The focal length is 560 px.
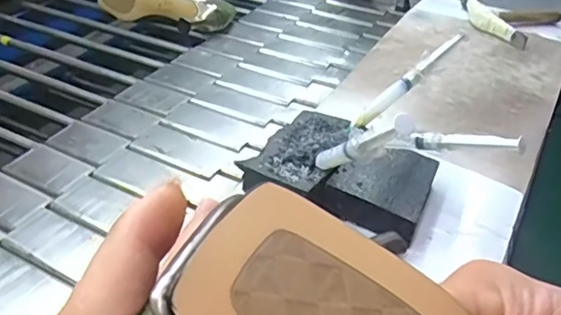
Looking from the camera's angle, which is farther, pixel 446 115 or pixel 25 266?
pixel 446 115

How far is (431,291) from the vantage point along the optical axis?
0.620 ft

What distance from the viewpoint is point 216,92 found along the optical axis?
81.9 centimetres

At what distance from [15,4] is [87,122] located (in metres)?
0.480

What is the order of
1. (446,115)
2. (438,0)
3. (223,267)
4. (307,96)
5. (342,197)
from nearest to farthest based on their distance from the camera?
(223,267), (342,197), (446,115), (307,96), (438,0)

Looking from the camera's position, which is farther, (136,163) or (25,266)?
(136,163)

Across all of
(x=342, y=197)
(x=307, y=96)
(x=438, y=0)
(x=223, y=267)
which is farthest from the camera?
(x=438, y=0)

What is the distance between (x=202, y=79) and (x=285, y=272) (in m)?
0.711

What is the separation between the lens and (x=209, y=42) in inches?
37.79

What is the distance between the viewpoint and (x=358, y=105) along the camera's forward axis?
733 millimetres

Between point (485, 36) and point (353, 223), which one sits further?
point (485, 36)

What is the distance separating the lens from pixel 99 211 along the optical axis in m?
0.605

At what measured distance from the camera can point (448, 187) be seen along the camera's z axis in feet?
1.837

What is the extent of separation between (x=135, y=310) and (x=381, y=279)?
83 mm

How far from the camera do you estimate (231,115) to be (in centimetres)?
77.0

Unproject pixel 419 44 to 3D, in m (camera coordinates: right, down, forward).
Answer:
(0.200, -0.164, 0.808)

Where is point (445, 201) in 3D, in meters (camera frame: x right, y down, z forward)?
(0.160, 0.043, 0.542)

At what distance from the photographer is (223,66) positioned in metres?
0.887

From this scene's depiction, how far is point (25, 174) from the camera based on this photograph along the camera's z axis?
0.650 meters

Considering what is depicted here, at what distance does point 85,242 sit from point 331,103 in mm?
357

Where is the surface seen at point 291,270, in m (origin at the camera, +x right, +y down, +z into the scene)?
(0.003, 0.033, 0.164)

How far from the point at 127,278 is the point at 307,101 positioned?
666 millimetres

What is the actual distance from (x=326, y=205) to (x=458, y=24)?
51.5 cm
